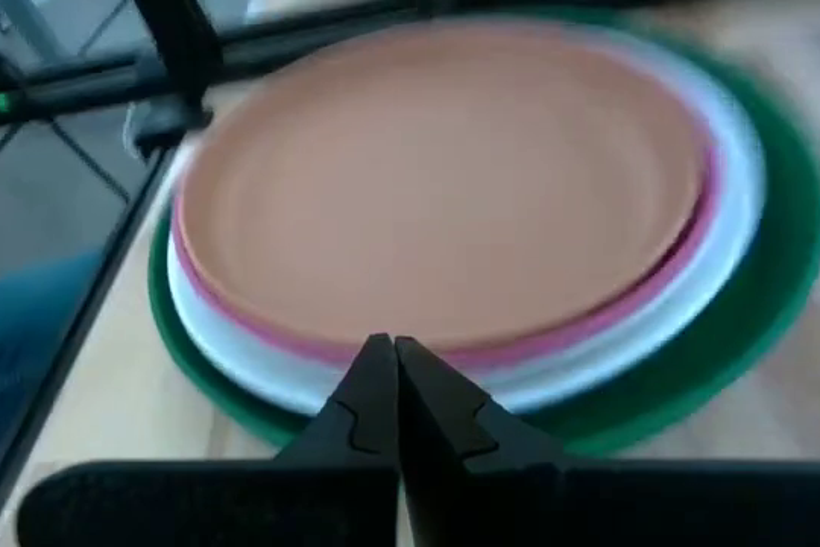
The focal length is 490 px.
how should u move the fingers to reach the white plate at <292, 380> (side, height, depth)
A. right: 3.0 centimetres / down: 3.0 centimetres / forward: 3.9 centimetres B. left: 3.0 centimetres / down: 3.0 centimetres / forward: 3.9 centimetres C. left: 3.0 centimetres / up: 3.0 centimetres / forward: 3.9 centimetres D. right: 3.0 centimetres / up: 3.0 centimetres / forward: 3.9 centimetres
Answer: B
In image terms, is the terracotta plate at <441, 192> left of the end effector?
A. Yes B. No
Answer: B
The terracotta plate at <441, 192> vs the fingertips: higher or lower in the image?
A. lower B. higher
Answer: B
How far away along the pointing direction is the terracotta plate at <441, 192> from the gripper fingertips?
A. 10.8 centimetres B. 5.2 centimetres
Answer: A
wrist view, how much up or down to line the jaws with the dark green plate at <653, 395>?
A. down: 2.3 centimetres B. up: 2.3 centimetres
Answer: A
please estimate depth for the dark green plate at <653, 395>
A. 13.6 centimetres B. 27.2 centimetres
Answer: A
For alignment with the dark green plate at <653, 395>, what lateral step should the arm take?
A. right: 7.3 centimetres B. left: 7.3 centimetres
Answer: A
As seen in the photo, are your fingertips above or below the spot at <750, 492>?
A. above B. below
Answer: A
